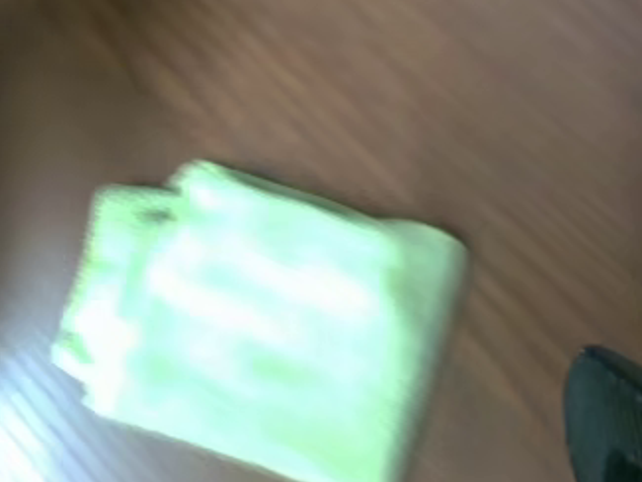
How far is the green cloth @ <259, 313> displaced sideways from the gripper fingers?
Right 0.005 metres.
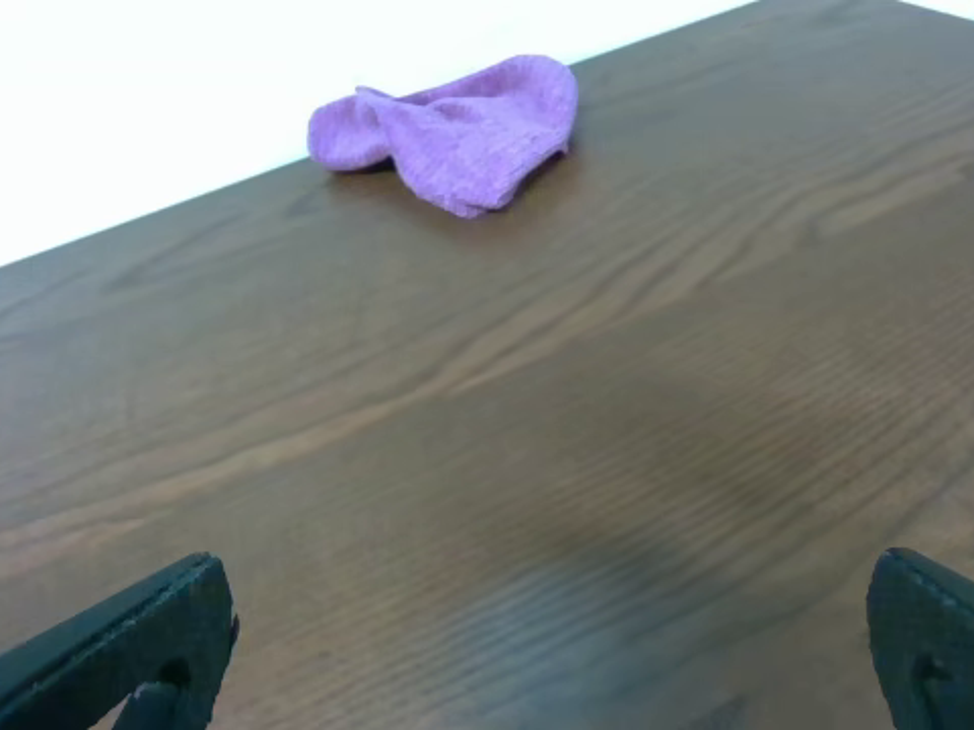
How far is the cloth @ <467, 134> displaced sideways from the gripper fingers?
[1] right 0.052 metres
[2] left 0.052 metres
[2] left 0.052 metres
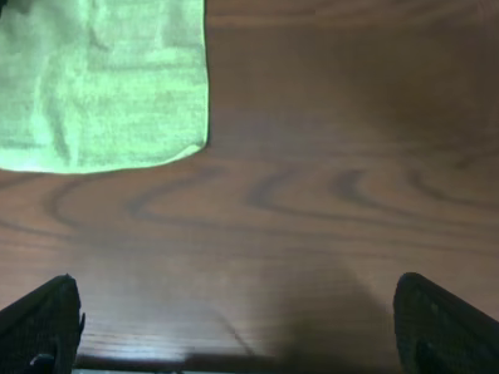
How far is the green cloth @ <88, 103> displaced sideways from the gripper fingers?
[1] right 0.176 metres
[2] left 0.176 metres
[2] left 0.176 metres
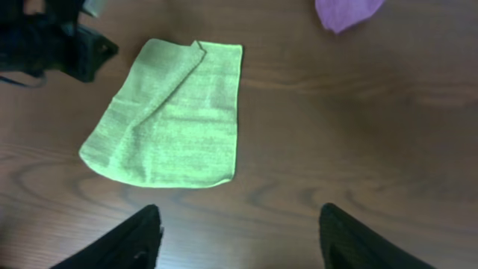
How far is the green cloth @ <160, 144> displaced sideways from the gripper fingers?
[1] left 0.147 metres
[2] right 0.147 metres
[1] left 0.147 metres
